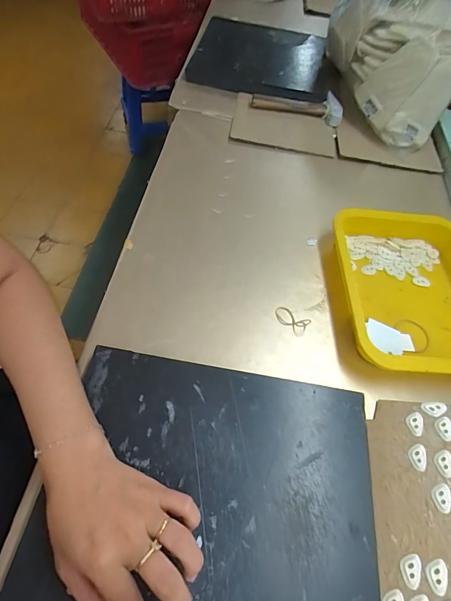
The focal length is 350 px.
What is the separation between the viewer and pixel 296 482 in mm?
332

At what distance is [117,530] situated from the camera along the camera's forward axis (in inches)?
9.81

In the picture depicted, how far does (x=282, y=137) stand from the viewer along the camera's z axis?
26.04 inches

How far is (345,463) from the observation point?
34.3 centimetres

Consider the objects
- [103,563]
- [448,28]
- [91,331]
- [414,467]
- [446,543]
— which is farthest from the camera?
[448,28]

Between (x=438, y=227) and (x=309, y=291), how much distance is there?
0.736 feet

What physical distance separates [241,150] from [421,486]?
0.58 metres

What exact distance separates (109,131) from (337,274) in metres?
1.78

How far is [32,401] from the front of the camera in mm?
300

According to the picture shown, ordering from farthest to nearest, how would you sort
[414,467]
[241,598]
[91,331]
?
1. [91,331]
2. [414,467]
3. [241,598]

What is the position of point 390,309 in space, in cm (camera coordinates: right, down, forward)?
(22.7, 1.3, 47.7)

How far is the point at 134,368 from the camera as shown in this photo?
1.237 ft

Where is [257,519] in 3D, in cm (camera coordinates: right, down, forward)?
(2.9, 19.7, 31.2)

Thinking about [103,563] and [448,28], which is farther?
[448,28]

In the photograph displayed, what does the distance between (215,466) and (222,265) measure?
0.881 feet

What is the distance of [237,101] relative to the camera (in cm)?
73.4

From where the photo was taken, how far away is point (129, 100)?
5.489ft

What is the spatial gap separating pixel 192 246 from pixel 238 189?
13.8cm

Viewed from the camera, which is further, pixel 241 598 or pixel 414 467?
pixel 414 467

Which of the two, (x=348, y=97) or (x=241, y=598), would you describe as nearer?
(x=241, y=598)

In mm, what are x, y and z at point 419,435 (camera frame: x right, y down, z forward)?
(208, 144, 371)

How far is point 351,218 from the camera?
0.51 metres

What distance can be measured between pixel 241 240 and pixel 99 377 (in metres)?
0.28
